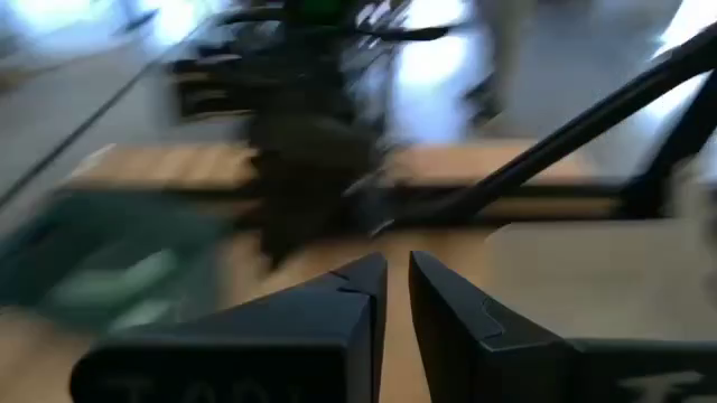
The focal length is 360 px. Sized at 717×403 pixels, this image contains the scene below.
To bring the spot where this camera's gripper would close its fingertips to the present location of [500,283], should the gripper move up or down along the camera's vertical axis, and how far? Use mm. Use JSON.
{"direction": "down", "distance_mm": 61}

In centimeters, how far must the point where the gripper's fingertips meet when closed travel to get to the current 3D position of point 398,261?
30.1

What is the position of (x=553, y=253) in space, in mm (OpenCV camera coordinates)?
(182, 46, 343)

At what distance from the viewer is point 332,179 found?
0.646 ft

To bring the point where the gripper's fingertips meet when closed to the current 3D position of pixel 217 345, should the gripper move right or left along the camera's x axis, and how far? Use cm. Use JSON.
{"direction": "left", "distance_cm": 2.4}

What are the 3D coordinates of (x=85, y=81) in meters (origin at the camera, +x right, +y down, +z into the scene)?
(-2.162, -0.970, 2.808)

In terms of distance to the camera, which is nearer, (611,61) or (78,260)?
(78,260)

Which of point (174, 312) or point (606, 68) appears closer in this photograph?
point (174, 312)

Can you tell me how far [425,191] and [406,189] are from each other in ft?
0.080

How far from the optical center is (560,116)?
2.249 m

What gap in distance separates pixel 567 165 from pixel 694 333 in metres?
0.257

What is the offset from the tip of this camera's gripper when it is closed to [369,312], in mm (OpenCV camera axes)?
(-9, 1, -42)

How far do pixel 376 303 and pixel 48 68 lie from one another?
4.072 m

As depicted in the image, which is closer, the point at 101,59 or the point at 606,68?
the point at 606,68

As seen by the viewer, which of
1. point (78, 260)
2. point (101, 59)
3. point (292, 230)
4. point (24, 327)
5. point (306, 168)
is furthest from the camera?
point (101, 59)

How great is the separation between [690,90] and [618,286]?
194 mm

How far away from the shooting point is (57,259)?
0.394 m

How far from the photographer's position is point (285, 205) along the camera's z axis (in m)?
0.208

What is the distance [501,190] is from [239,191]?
33.4 cm

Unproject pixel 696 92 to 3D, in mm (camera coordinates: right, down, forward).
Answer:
(301, -102, 324)

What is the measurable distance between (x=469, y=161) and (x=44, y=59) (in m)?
3.920

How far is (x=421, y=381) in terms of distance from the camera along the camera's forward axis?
0.310 m

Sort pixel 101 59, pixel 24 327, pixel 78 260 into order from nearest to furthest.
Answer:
pixel 24 327
pixel 78 260
pixel 101 59

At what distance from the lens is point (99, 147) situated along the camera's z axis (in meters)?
2.117

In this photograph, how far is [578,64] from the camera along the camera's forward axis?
2829 mm

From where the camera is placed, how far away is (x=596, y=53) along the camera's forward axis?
9.741 ft

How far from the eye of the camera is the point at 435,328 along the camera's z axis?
0.076 m
